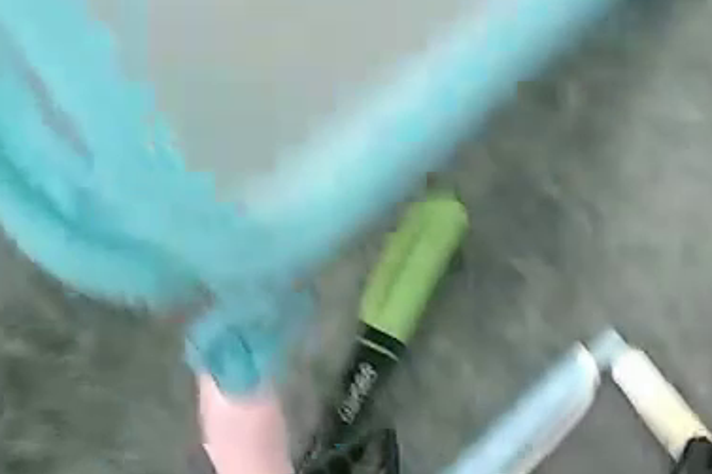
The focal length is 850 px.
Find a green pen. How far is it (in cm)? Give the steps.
Location: (416, 255)
Opposite edges: (359, 315), (408, 340)
Size in pixels = sqrt((408 - 359)^2 + (340 - 315)^2) = 55 px
Actual size ≈ 1.4 cm
Distance = focal length * actual size / size in pixels = 850 * 1.4 / 55 = 21.6 cm
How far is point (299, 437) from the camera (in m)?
0.224
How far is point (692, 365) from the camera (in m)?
0.246
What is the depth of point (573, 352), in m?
0.240
